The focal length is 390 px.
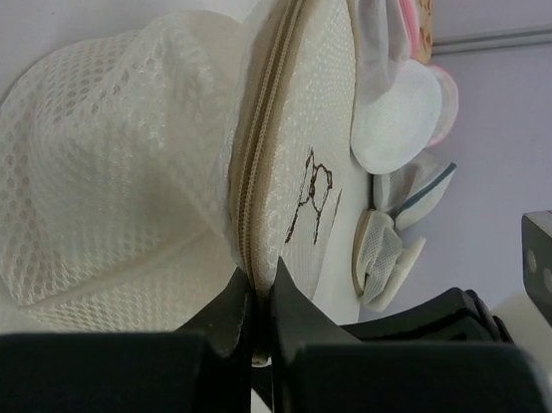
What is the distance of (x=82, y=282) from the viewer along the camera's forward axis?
6.08 inches

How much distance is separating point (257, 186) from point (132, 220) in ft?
0.204

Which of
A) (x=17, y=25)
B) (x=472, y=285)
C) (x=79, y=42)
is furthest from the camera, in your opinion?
(x=472, y=285)

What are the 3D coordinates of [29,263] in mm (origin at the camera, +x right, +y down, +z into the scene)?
(-100, 23, 154)

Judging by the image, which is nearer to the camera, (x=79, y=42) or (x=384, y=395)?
(x=384, y=395)

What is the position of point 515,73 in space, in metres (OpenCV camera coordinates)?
(0.474, -0.264, 0.787)

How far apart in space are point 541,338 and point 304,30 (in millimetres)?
159

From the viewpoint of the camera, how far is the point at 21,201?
0.150 meters

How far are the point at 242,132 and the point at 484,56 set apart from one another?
34.91 inches

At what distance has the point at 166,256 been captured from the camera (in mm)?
144

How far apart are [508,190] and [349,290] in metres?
0.369

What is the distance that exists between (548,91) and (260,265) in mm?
861

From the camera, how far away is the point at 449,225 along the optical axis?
30.37 inches

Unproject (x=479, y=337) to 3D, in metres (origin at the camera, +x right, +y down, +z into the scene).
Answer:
(0.084, 0.054, 0.161)

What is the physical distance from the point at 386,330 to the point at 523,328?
0.061 m

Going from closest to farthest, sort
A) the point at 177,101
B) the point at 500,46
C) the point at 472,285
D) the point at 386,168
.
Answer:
the point at 177,101
the point at 386,168
the point at 472,285
the point at 500,46

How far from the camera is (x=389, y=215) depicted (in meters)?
0.711

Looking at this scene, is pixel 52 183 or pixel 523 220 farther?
pixel 523 220

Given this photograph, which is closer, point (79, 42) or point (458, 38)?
point (79, 42)

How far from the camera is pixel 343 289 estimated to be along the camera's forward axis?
61.8cm

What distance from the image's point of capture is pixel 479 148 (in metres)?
0.781

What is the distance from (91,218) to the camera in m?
0.145

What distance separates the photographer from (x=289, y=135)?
112 millimetres
